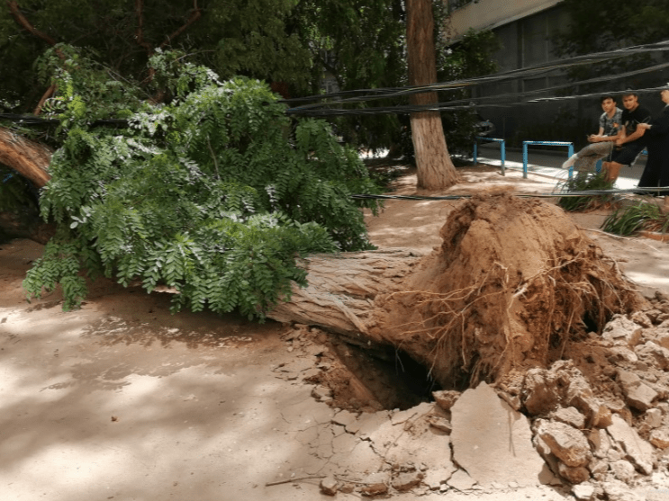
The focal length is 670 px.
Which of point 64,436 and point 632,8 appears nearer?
point 64,436

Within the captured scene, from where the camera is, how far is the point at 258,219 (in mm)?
5956

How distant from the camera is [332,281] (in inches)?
219

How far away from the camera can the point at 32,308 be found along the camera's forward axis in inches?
257

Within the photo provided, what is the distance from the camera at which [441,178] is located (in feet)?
45.8

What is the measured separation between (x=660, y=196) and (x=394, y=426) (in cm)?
696

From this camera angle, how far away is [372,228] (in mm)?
10634

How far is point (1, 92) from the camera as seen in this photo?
9593mm

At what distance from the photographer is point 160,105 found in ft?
23.7

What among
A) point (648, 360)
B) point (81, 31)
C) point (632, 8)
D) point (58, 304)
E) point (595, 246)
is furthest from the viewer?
point (632, 8)

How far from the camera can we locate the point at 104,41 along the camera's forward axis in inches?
366

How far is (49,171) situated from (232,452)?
3.79 m

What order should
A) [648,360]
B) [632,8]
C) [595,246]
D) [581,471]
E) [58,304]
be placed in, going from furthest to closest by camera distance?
[632,8], [58,304], [595,246], [648,360], [581,471]

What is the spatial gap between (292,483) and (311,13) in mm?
12268

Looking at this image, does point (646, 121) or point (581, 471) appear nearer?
point (581, 471)

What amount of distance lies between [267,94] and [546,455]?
173 inches

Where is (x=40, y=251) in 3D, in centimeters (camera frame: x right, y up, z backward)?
(-408, -1, -931)

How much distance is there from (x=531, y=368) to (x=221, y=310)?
246 centimetres

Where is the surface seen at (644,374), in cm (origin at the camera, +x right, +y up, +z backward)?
(185, -74, -405)

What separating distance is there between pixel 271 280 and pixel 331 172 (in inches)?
78.5

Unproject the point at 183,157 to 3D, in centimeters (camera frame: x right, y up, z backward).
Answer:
(-144, 88, -638)

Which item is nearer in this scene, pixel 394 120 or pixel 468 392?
pixel 468 392

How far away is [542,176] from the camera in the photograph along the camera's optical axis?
14836 millimetres
